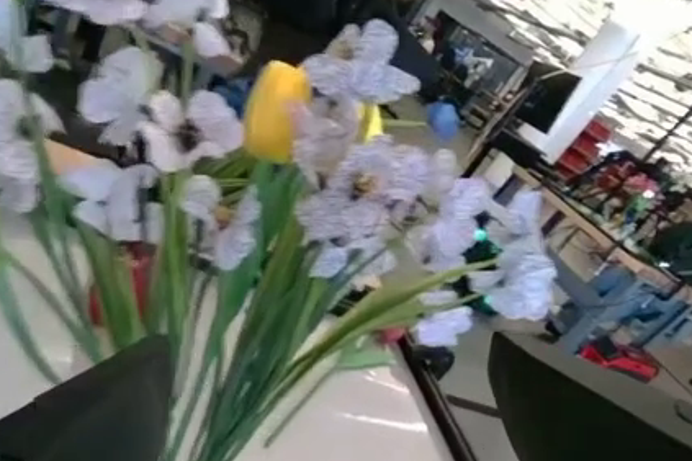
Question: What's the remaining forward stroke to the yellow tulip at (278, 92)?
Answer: 13.6 centimetres.

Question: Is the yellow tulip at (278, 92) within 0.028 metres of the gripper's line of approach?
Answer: No.

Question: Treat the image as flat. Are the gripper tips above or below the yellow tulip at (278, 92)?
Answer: Below.

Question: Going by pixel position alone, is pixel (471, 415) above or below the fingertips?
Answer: Below.

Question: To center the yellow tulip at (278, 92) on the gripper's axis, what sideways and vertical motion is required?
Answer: Left: 0.8 centimetres / up: 4.7 centimetres.

